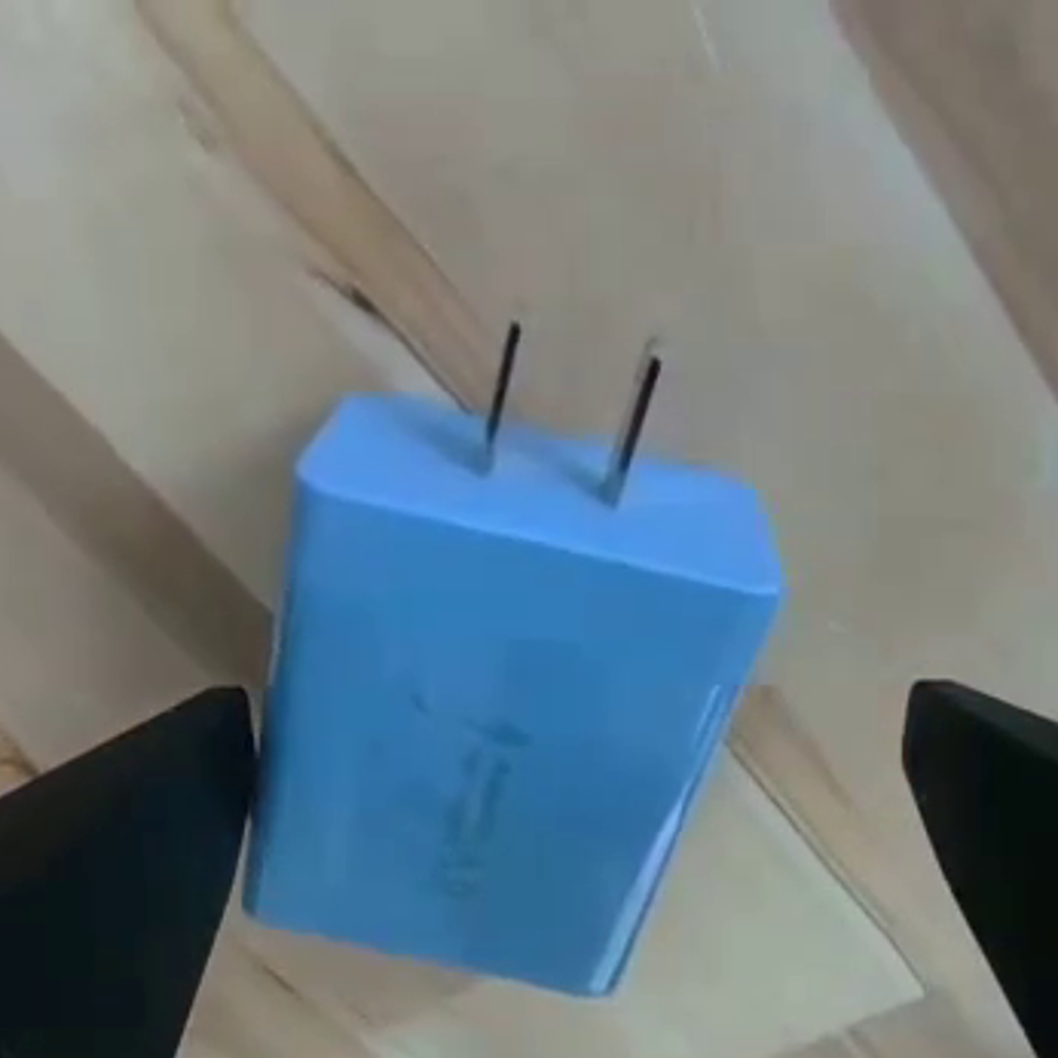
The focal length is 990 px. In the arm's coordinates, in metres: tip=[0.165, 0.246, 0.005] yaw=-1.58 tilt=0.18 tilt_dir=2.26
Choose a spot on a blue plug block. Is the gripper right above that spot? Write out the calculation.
Blue plug block: pixel (503, 735)
Spot straight below the gripper: (601, 718)
Offset right in the picture ≈ -0.009 m
Offset up in the picture ≈ 0.007 m
Picture right, in the arm's axes = (cos(yaw), sin(yaw)) = (cos(-1.58), sin(-1.58)) = (-0.009, -1.000)
Picture up, in the arm's axes = (-sin(yaw), cos(yaw)) = (1.000, -0.009)
Move = offset right × picture right + offset up × picture up = -0.009 × (-0.009, -1.000) + 0.007 × (1.000, -0.009) = (0.007, 0.009) m
New position = tip + move = (0.165, 0.246) + (0.007, 0.009) = (0.172, 0.255) m
Length of the move = √(0.007² + 0.009²) = 0.011 m
Lined up (within 0.02 m)? 0.011 < 0.02, so yes
